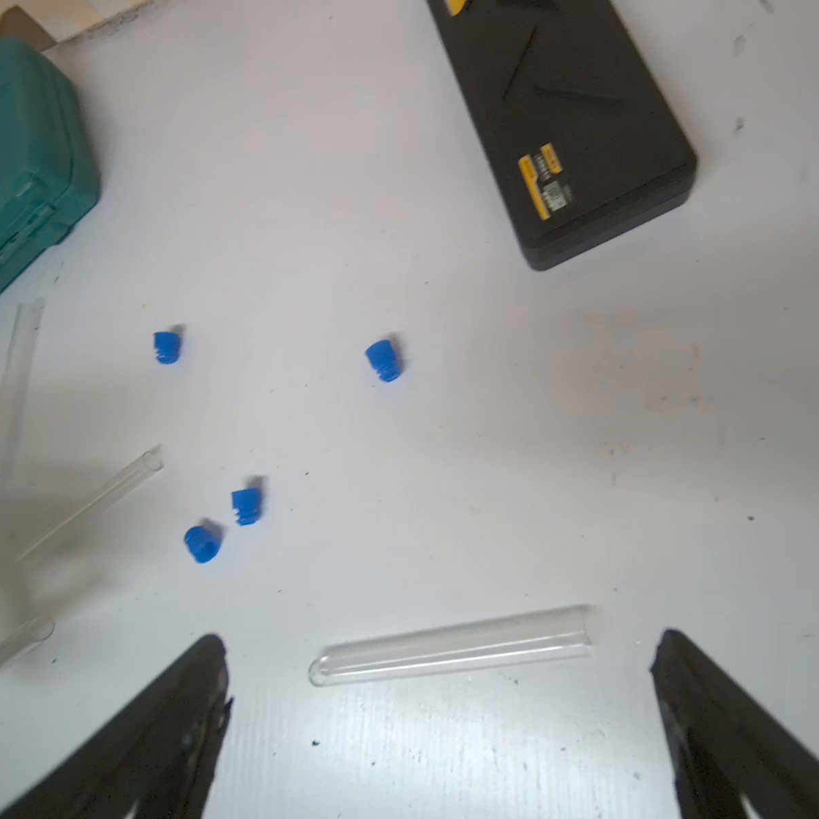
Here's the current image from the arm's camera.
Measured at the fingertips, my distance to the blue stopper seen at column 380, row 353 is 0.198 meters.
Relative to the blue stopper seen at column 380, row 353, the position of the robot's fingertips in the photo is lower.
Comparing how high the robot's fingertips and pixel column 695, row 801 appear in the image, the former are higher.
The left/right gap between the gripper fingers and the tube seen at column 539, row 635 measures 0.053 meters to the right.
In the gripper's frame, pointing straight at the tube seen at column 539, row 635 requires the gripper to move down.
